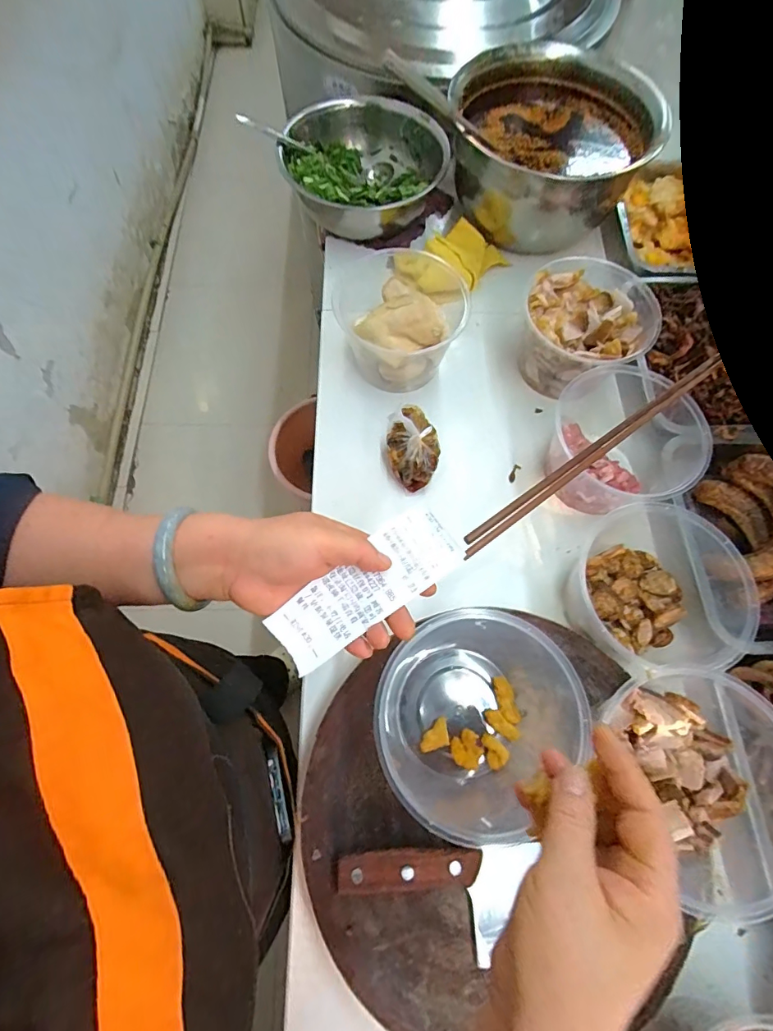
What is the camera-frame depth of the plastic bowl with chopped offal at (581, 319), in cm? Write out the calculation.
Opposite edges: (522, 329), (661, 329)
Actual size across the line of sight ~ 18.4 cm
Size in pixels = 661 - 522 = 139 px
Focal length ~ 460 px
Distance = focal length * actual size / size in pixels = 460 * 18.4 / 139 = 60.9 cm
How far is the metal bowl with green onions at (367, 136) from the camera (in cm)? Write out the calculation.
Opposite edges: (278, 165), (451, 165)
Actual size across the line of sight ~ 27.6 cm
Size in pixels = 451 - 278 = 173 px
Distance = focal length * actual size / size in pixels = 460 * 27.6 / 173 = 73.4 cm
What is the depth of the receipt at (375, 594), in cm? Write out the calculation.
Opposite edges: (282, 647), (446, 528)
Actual size across the line of sight ~ 15.1 cm
Size in pixels = sqrt((446 - 282)**2 + (647 - 528)**2) = 203 px
Distance = focal length * actual size / size in pixels = 460 * 15.1 / 203 = 34.2 cm
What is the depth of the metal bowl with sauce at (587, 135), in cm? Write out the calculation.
Opposite edges: (451, 134), (670, 134)
Actual size across the line of sight ~ 35.0 cm
Size in pixels = 670 - 451 = 219 px
Distance = focal length * actual size / size in pixels = 460 * 35.0 / 219 = 73.5 cm
